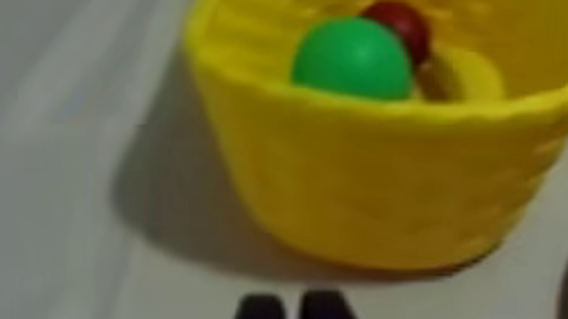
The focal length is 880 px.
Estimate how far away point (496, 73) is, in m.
0.507
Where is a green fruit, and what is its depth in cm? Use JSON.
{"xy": [354, 57], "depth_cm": 44.0}
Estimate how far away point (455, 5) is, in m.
0.541
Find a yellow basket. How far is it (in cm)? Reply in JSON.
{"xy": [390, 184], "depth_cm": 36.2}
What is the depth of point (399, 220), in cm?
37.9
